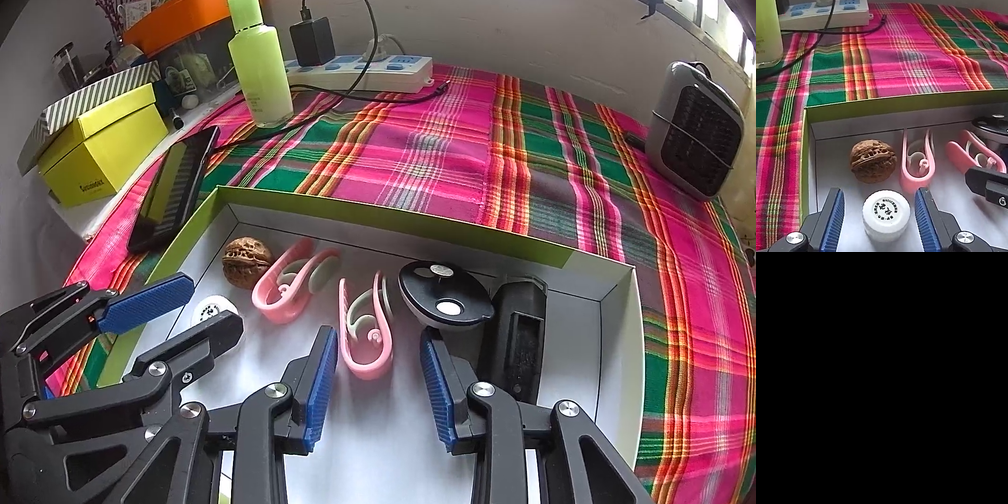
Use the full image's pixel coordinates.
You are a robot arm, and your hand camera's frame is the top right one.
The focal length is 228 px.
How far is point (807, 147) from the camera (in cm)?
14.0
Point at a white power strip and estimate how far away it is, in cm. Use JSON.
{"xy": [824, 13], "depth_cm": 30.0}
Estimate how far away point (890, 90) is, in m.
0.22
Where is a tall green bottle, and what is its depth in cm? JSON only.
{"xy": [757, 7], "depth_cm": 19.3}
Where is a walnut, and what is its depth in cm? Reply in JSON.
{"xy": [873, 160], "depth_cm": 13.8}
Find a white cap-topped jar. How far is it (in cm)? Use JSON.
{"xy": [886, 218], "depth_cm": 11.9}
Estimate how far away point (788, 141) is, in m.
0.17
